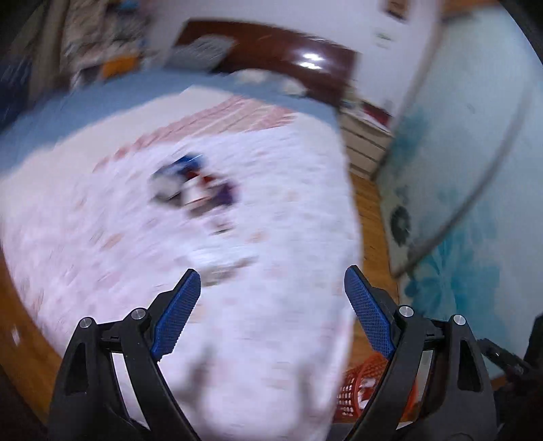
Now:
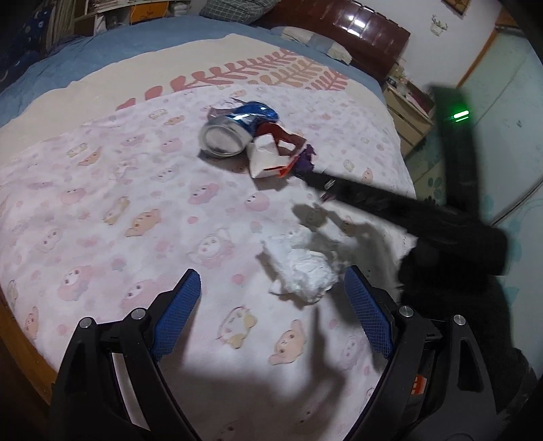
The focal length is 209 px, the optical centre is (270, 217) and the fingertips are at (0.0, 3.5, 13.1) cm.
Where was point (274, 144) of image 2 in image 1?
[200, 183]
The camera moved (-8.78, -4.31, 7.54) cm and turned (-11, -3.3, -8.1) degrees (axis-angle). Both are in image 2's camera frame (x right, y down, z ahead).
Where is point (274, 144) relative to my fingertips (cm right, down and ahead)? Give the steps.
Same point in image 1: (200, 183)
Lens distortion: too large to triangulate
Estimated depth ~ 23.0 cm
Right of the camera ~ 0.4 cm
Down from the camera ~ -8.5 cm
From the fingertips = (right, down, depth) - fingertips = (0.4, -8.5, 23.0) - (0.0, 3.5, 13.1) = (0.4, -12.0, 9.9) cm
Between the fingers? no
